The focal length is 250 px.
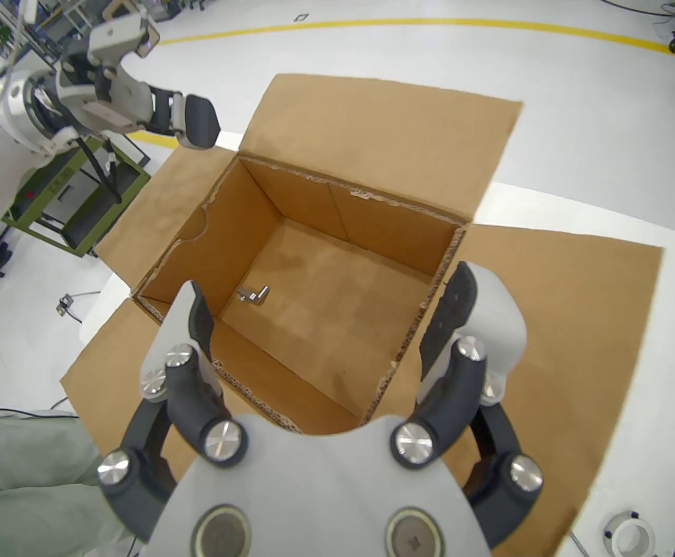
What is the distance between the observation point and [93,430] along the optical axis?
0.746ft

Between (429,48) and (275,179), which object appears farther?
(429,48)

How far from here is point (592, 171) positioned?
0.96m

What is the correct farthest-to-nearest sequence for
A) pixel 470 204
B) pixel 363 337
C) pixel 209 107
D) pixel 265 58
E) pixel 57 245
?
pixel 265 58, pixel 57 245, pixel 363 337, pixel 209 107, pixel 470 204

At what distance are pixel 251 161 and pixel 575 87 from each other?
174.8 cm

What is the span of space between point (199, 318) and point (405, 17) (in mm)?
2397

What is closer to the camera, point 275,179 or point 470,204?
point 470,204

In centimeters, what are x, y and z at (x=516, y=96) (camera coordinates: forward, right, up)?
(118.0, 95.4, 86.6)

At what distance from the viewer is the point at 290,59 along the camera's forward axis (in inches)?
69.26

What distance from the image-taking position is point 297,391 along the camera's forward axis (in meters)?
0.30

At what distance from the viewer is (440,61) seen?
1.38 meters

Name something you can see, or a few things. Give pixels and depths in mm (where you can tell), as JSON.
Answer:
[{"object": "silver ring", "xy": [625, 529]}, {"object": "bracket", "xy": [253, 295], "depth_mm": 410}, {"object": "green cart", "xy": [69, 194], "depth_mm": 1416}]

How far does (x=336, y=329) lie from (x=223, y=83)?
7.494ft

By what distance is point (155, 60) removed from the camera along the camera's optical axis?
2.44m

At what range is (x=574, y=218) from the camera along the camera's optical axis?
0.33 metres

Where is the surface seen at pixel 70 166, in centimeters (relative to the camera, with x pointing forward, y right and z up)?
(116.4, -127.7, 50.5)

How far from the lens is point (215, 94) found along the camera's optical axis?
72.77 inches

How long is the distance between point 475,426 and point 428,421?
0.03 metres
